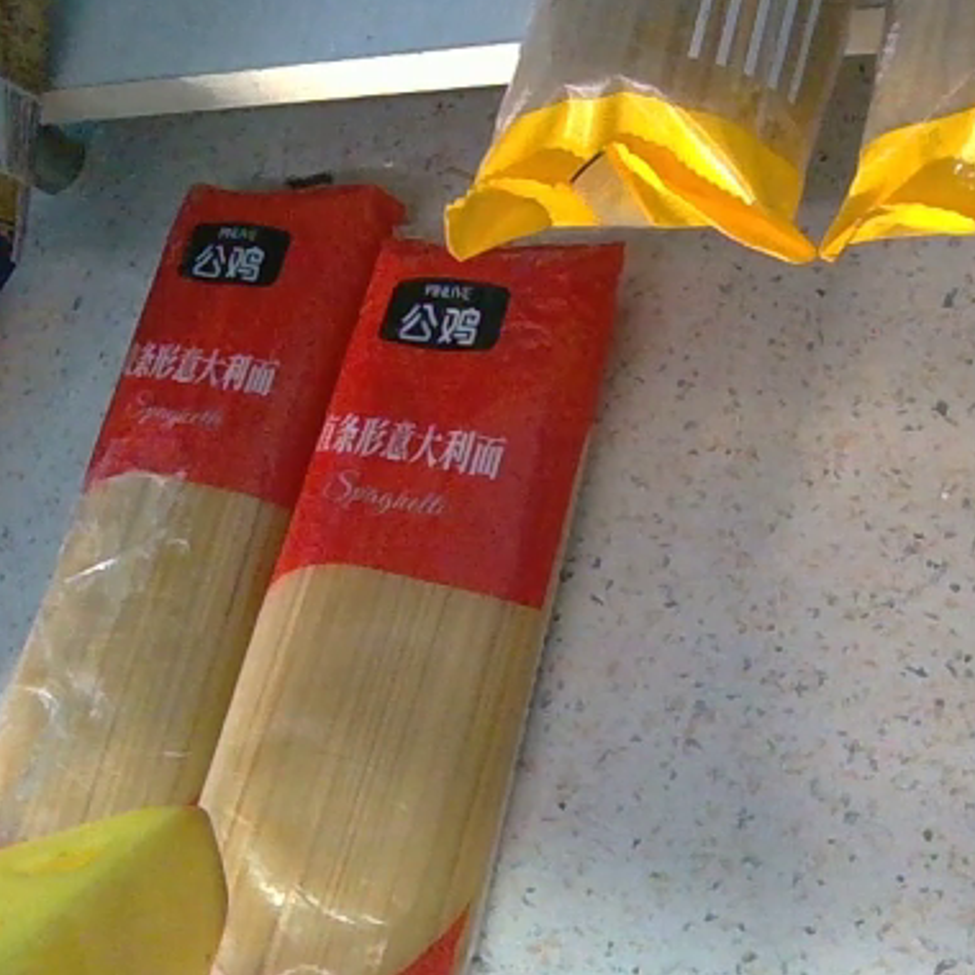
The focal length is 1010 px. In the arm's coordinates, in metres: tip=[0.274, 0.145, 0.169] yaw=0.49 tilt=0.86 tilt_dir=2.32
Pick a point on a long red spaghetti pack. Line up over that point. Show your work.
Long red spaghetti pack: at (357, 786)
Spot straight below the gripper: (851, 860)
Offset right in the image ≈ -0.116 m
Offset up in the image ≈ 0.019 m
Image right, in the arm's axes = (cos(yaw), sin(yaw)) = (cos(0.49), sin(0.49)) = (0.882, 0.471)
Image up, in the arm's axes = (-sin(yaw), cos(yaw)) = (-0.471, 0.882)
Move = offset right × image right + offset up × image up = -0.116 × (0.882, 0.471) + 0.019 × (-0.471, 0.882) = (-0.111, -0.038) m
Goal = tip + move = (0.274, 0.145) + (-0.111, -0.038) = (0.163, 0.107) m
Length of the move = √((-0.111)² + (-0.038)²) = 0.117 m
Lined up to begin with (within 0.02 m)? 0.117 ≥ 0.02, so no
